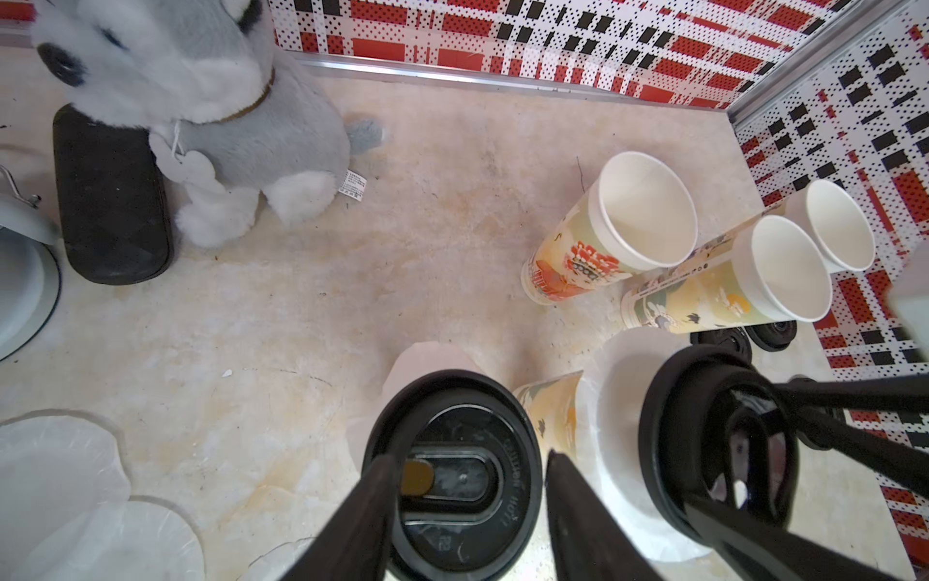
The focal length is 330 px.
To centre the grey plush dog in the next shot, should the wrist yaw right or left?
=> left
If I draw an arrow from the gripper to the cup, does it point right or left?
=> right
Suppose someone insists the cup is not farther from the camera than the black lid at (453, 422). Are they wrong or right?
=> wrong
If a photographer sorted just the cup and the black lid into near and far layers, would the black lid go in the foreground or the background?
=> the foreground
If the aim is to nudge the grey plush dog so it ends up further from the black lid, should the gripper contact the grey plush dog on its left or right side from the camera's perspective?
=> right
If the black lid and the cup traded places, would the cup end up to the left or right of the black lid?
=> left
